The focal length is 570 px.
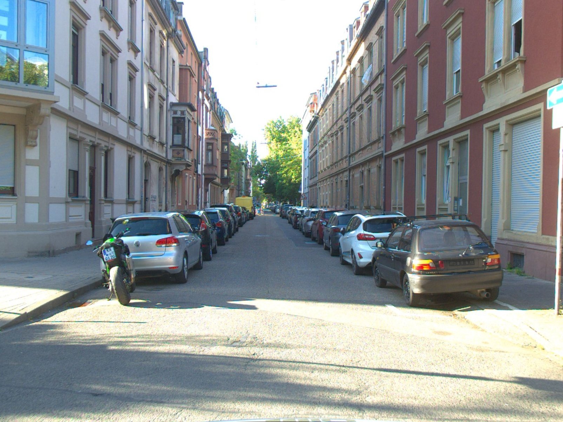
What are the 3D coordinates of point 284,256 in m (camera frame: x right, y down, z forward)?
(0.10, 1.40, 18.43)

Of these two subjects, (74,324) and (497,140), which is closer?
(74,324)

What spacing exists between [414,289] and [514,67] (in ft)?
24.0

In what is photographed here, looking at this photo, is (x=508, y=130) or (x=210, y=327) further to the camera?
(x=508, y=130)

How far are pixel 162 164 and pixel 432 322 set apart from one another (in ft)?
86.1

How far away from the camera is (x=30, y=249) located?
15119 millimetres

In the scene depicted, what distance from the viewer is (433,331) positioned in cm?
766

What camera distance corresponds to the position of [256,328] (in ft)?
24.2

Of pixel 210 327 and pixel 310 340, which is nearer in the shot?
pixel 310 340

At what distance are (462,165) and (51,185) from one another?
12562 mm

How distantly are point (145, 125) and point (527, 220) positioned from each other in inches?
770

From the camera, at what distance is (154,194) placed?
3044 cm

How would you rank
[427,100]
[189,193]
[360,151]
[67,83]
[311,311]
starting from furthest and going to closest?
[189,193]
[360,151]
[427,100]
[67,83]
[311,311]

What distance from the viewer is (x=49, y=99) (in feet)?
46.7

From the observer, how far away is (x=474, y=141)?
54.9 ft

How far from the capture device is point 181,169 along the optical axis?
3516 cm

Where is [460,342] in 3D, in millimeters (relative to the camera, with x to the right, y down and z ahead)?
(2272, 1588, 7208)

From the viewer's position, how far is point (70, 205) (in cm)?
1731

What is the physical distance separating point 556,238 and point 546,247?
0.37 metres

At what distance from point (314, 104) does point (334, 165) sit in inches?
970

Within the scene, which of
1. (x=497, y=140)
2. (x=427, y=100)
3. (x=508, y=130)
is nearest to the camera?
(x=508, y=130)

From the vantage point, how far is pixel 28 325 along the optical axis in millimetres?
7764

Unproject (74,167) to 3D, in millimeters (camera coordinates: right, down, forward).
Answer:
(-6616, -1319, 18129)
